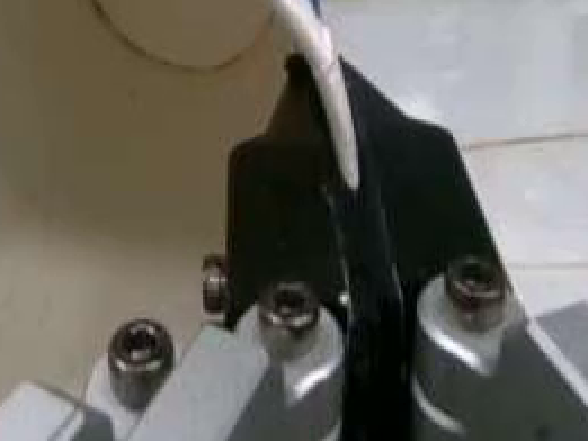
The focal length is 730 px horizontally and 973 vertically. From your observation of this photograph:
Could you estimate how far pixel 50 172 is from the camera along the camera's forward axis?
0.576ft

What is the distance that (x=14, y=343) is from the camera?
16.1cm

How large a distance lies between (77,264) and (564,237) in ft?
1.113

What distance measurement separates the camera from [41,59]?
0.173 m

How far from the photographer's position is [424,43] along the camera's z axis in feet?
2.140

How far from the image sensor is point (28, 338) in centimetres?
16.3

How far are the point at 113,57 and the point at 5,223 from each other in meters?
0.044

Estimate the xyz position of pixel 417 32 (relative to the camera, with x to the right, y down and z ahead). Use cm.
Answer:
(11.4, -13.2, 67.0)

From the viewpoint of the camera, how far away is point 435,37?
661mm

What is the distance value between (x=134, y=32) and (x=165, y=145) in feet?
0.086

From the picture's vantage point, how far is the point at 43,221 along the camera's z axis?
0.173 meters

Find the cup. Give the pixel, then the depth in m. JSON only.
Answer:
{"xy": [30, 127], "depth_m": 0.172}

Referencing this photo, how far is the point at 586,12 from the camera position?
26.34 inches

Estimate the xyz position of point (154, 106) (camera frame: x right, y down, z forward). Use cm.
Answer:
(-3.7, -2.3, 19.1)

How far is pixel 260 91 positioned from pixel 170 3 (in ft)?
0.099
